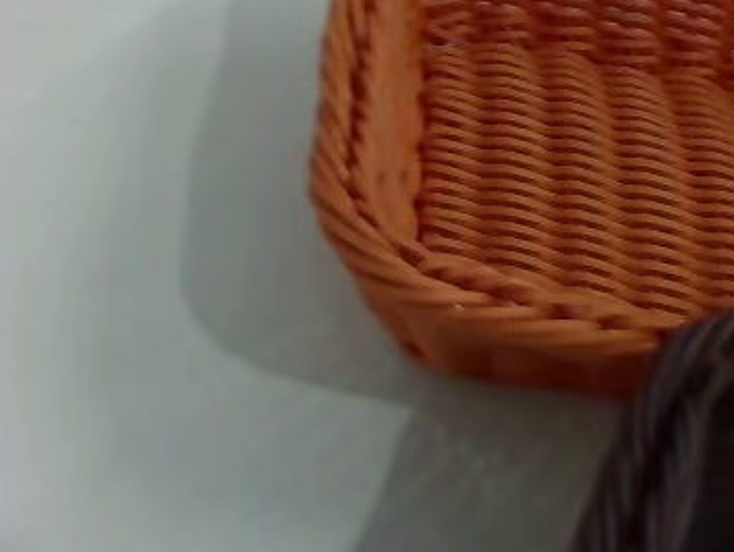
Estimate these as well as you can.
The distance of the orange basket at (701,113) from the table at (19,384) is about 24.6 centimeters.
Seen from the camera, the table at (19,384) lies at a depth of 35.8 centimeters.
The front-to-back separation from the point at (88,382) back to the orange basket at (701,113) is 8.0 centimeters.
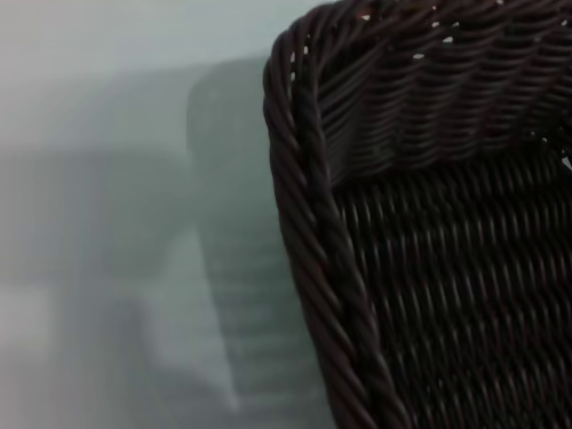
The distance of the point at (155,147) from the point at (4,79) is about 7.5 centimeters.
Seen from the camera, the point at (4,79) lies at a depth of 31.8 centimeters.
